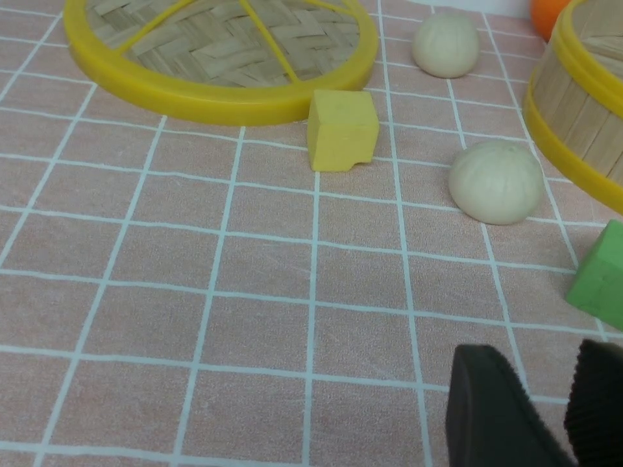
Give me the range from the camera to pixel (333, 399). 9.7 inches
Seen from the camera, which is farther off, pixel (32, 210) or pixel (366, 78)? Pixel (366, 78)
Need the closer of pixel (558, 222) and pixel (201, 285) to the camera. Pixel (201, 285)
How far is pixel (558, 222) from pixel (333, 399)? 7.4 inches
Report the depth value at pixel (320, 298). 11.2 inches
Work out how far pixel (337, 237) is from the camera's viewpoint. 12.4 inches
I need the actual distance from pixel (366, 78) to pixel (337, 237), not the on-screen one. 6.2 inches
